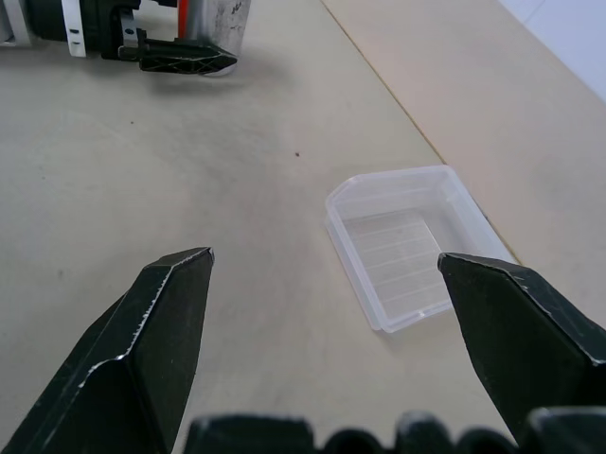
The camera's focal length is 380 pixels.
Of the spot at pixel (50,238) and the spot at pixel (127,377), which lies nearer to the camera?
the spot at pixel (127,377)
Of the spot at pixel (302,365) and the spot at pixel (233,76), which lies nearer to the camera?
the spot at pixel (302,365)
Of the spot at pixel (123,35) and the spot at pixel (65,188), which lies nearer to the camera?
the spot at pixel (65,188)
